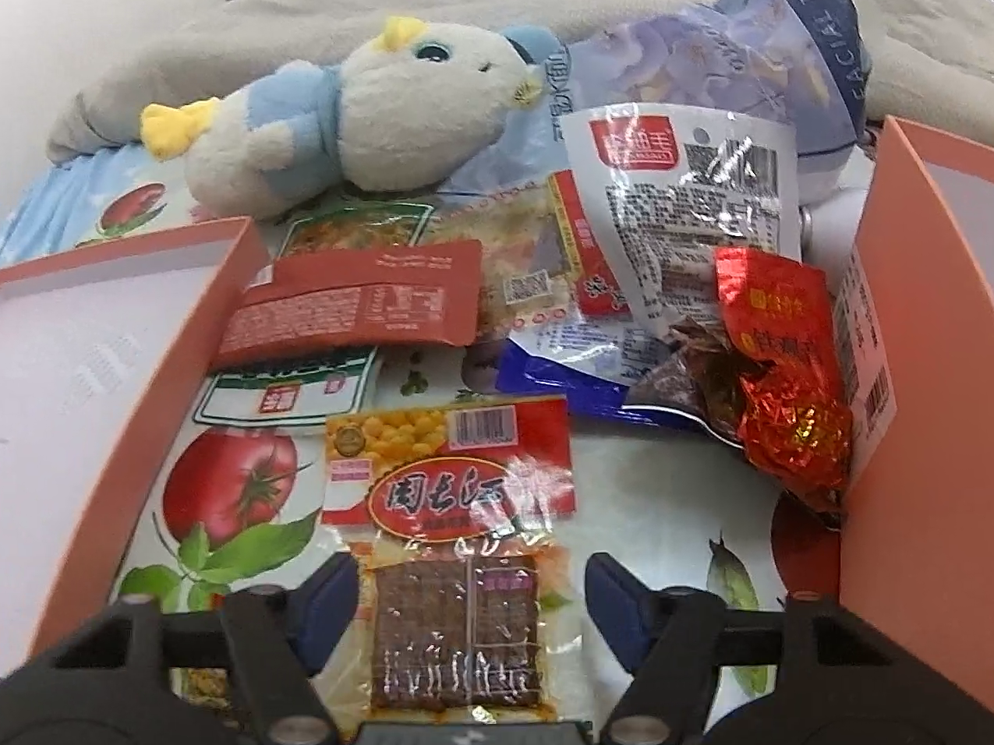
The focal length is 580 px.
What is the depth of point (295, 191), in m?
0.33
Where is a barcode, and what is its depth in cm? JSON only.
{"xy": [738, 167], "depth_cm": 20.7}
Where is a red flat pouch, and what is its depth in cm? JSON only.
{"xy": [361, 295], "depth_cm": 24.9}
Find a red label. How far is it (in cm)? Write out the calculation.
Pixel: (447, 481)
Endpoints: (368, 506), (514, 492)
Span in the image = √((514 - 368)² + (506 - 492)²) = 147 px
True span ≈ 5.4 cm
Distance = focal length · true span / span in the image = 580 · 5.4 / 147 = 21.3 cm
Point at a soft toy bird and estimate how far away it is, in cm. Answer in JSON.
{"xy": [377, 116], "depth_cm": 28.8}
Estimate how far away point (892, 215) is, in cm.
14.9
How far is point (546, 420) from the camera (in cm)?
22.1
